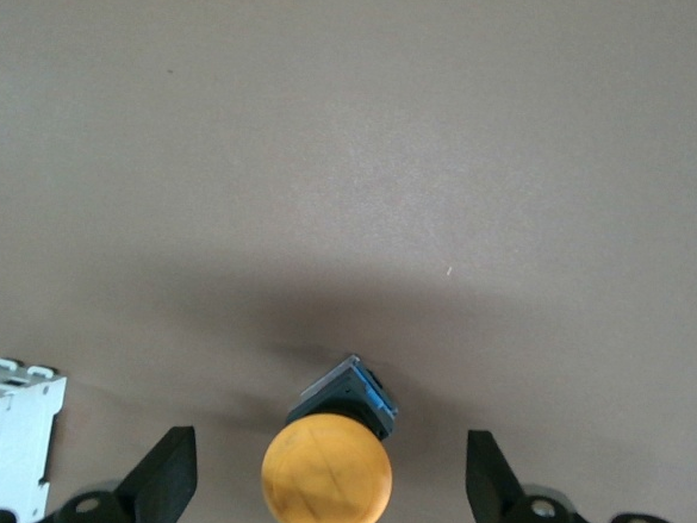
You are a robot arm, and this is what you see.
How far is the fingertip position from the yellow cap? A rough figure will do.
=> 30 millimeters
